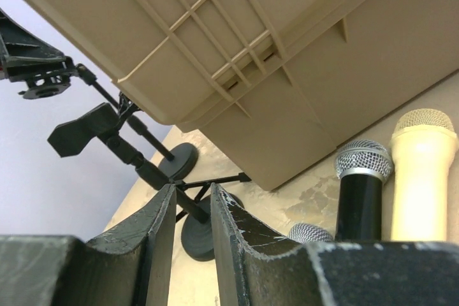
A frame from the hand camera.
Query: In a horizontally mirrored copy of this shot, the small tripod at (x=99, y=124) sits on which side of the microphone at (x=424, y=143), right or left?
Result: right
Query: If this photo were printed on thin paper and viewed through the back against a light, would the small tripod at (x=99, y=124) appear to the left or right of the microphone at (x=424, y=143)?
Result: right
